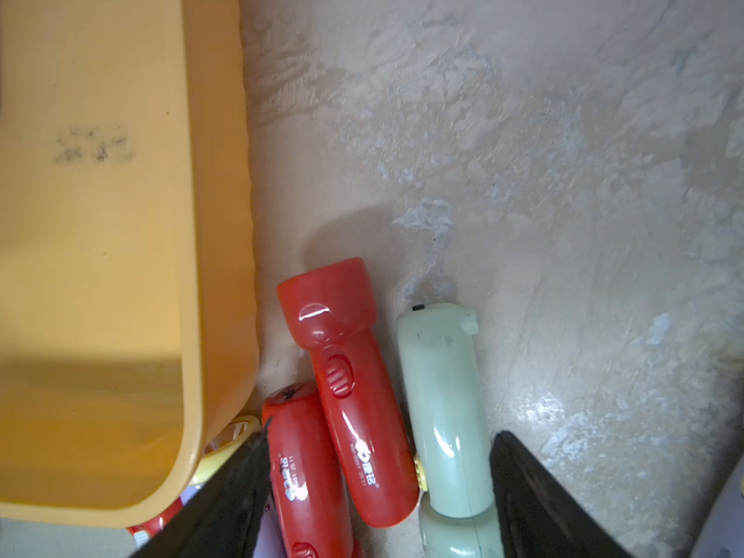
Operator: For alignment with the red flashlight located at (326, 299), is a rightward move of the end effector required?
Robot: no
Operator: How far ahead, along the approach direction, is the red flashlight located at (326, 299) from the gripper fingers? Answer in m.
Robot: 0.060 m
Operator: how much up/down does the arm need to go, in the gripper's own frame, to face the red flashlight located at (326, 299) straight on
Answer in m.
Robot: 0.016 m up
